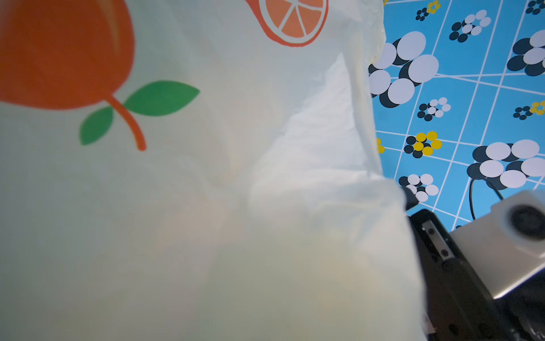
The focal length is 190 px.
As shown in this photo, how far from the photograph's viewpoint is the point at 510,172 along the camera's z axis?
0.520m

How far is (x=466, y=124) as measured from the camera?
21.97 inches

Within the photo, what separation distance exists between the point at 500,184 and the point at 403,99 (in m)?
0.344

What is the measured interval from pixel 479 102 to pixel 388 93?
235 mm

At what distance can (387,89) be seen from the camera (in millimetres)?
658

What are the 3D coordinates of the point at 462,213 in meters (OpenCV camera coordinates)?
(0.557, 0.159, 0.595)

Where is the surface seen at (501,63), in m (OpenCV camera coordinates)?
(0.575, -0.236, 0.500)

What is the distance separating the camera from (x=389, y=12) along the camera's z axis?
2.030ft

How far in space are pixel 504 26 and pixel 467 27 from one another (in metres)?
0.075

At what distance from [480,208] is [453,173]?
11.6 cm

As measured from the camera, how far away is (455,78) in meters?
0.558

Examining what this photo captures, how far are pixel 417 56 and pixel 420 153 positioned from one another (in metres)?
0.288

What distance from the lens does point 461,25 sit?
20.96 inches

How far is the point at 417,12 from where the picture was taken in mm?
582

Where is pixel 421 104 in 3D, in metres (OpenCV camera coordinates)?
(0.441, -0.164, 0.613)

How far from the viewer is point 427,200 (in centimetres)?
64.4

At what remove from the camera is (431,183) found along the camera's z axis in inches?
24.81
